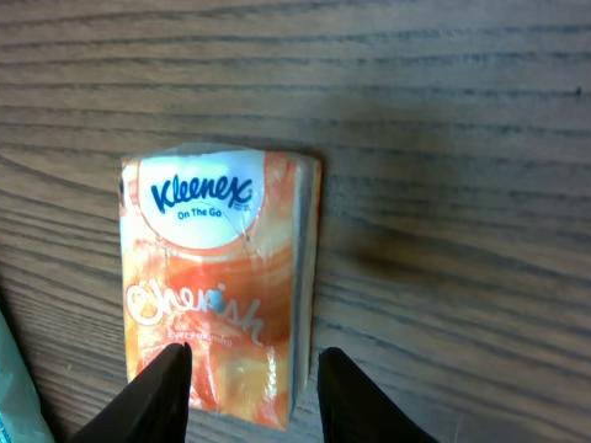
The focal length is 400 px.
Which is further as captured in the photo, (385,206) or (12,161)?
(12,161)

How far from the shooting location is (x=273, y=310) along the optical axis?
104mm

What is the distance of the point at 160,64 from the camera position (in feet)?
0.406

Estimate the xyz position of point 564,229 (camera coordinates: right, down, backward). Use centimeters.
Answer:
(7.0, 0.2, -11.2)

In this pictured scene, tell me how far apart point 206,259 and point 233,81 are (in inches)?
2.20

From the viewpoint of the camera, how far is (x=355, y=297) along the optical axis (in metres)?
0.125

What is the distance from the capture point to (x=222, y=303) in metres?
0.103

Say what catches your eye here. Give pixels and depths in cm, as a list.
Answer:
- orange Kleenex tissue pack [218,283]: 10.2 cm

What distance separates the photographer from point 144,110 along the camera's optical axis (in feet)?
0.418

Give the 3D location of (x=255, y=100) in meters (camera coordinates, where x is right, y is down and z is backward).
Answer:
(-0.012, -0.037, -0.120)

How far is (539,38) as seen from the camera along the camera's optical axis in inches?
4.13

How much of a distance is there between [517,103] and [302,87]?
0.186ft

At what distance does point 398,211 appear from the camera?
0.388 feet

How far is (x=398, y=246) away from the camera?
4.73 inches

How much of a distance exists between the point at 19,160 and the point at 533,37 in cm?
16.9

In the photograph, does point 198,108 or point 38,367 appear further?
point 38,367

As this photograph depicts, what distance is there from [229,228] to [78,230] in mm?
76
